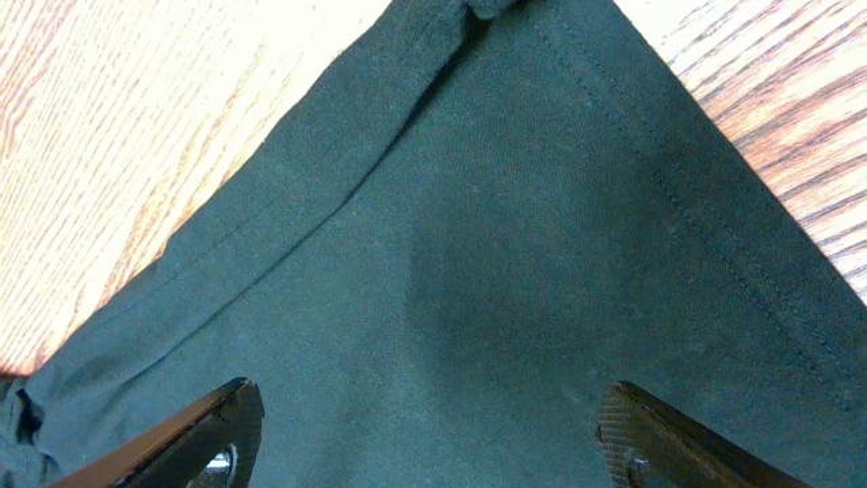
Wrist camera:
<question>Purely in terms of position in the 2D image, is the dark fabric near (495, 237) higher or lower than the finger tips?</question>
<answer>In the 2D image, the dark fabric near (495, 237) appears higher than the finger tips.</answer>
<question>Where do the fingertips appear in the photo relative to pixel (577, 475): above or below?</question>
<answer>In the photo, the fingertips are above pixel (577, 475).</answer>
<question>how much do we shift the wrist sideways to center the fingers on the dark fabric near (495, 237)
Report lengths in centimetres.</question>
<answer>Just about 2.2 cm right.</answer>
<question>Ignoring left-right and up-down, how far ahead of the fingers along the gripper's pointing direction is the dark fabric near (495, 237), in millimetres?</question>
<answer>The dark fabric near (495, 237): 66 mm.</answer>
